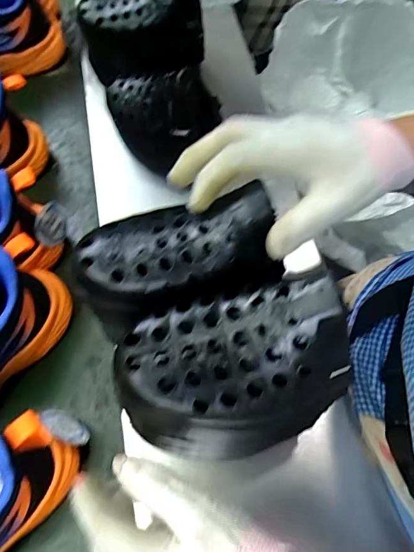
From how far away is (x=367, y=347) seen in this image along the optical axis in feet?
1.21

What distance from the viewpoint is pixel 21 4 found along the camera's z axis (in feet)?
1.88

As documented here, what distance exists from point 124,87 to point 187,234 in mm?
295

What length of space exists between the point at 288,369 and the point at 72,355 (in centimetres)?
31.0

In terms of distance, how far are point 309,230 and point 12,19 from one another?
577 millimetres

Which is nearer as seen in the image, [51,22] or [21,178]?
[21,178]

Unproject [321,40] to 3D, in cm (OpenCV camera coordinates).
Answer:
(24.5, -50.3, 85.9)

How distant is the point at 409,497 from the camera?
325mm

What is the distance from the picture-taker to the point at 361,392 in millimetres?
362

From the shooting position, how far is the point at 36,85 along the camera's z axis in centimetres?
62.6

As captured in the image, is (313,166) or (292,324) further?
(313,166)

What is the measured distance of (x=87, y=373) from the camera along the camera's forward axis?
435mm

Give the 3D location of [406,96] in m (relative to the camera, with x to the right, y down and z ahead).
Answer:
(0.446, -0.402, 0.899)

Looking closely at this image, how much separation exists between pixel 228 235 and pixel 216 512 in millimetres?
162

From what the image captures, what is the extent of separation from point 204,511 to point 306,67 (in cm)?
89.1

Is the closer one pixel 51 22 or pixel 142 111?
pixel 142 111

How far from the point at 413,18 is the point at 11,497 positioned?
978mm

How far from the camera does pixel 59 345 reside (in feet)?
1.52

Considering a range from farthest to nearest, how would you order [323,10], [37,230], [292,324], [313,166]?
[323,10] → [37,230] → [313,166] → [292,324]

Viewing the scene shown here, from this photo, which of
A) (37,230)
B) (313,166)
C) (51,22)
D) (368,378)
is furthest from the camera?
(51,22)

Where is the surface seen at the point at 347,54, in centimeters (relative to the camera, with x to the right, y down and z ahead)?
(30.7, -48.4, 88.1)

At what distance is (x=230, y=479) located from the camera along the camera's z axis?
35.8 centimetres

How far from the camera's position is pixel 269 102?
791mm
